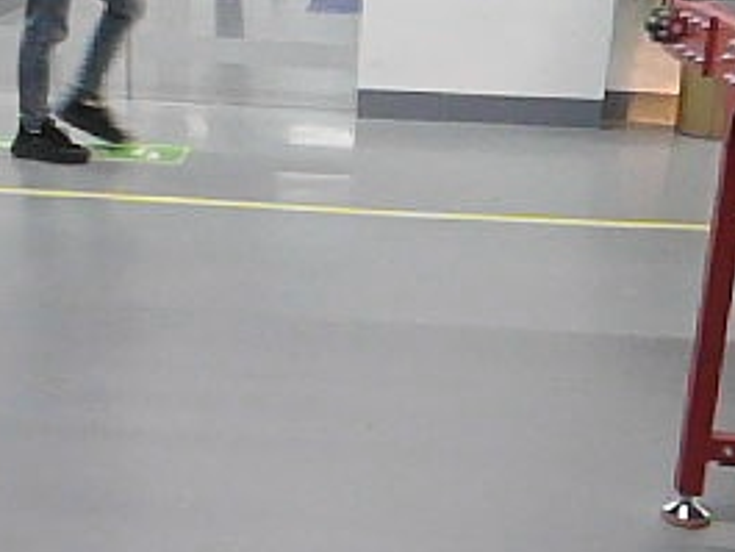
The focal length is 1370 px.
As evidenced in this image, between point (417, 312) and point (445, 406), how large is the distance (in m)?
0.55

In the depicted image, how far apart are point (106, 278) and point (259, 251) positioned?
0.46m

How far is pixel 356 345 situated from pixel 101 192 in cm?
143.2

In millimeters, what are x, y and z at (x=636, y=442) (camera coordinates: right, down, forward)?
(489, 305, 2505)

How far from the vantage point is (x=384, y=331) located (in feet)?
9.87

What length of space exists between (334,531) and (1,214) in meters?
1.98

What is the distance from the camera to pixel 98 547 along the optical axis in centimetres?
200.1

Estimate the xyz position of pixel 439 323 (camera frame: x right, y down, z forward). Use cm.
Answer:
(16.3, 10.8, 309.0)

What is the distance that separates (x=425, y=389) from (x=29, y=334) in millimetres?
858

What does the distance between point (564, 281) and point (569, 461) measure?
108.4 centimetres

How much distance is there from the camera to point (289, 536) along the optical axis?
2080 mm

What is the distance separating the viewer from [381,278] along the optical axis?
11.090ft

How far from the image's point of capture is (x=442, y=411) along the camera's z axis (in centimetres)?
258.9

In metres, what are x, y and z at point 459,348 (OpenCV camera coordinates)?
(0.197, 0.156, 2.940)

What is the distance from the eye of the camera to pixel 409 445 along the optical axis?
2.43 m

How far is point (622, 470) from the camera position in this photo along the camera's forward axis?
93.93 inches

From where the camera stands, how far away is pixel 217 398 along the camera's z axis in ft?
8.51

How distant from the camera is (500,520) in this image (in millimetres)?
2177
